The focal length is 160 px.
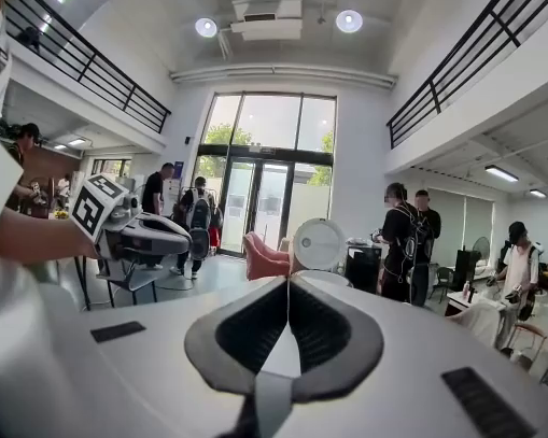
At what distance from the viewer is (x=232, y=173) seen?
3873mm

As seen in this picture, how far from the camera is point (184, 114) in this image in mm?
3797

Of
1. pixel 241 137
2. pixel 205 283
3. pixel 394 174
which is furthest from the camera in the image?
pixel 241 137

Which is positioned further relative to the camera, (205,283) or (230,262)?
(230,262)

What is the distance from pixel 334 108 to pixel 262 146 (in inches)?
84.58

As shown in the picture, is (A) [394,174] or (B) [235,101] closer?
(A) [394,174]

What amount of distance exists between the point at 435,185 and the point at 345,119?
2731 millimetres

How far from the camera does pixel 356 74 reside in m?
2.67

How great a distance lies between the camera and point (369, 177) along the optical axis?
3.07 m

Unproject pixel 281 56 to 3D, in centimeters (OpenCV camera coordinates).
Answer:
(9.4, -405.8, 291.2)

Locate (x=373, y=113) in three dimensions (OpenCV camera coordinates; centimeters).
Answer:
(236.1, -249.7, 297.5)

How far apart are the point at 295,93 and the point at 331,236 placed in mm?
4384

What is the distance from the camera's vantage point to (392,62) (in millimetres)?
2022

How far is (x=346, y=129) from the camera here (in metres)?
3.13

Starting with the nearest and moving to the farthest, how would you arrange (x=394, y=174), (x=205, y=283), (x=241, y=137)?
1. (x=205, y=283)
2. (x=394, y=174)
3. (x=241, y=137)

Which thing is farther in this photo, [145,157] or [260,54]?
[145,157]

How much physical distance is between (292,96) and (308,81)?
588mm

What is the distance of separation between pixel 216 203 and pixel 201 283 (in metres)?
2.02

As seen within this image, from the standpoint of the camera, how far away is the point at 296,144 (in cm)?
358.3

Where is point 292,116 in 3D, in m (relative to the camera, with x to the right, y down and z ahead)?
(0.429, -2.577, 3.598)

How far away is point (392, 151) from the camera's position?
8.516ft

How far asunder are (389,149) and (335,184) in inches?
62.27

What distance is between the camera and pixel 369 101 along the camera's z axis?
297.0 cm
